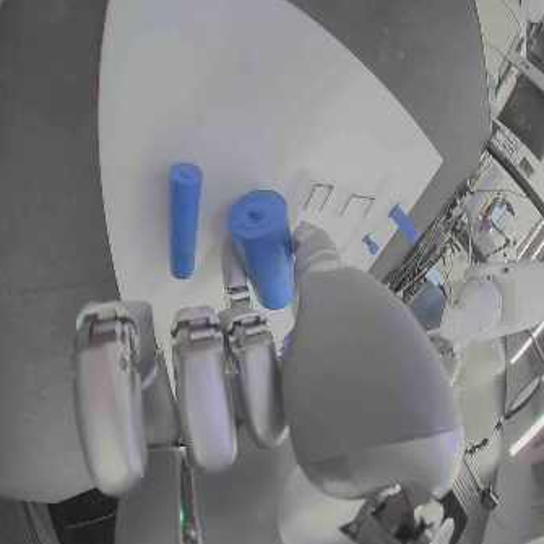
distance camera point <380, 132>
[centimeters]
approximately 14.7 centimeters
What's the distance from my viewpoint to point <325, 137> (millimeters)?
approximately 126 millimeters
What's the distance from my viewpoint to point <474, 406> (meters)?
approximately 1.253 meters
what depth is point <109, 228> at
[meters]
approximately 0.091 meters
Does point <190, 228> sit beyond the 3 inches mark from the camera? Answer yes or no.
yes
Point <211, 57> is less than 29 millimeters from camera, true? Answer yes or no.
no
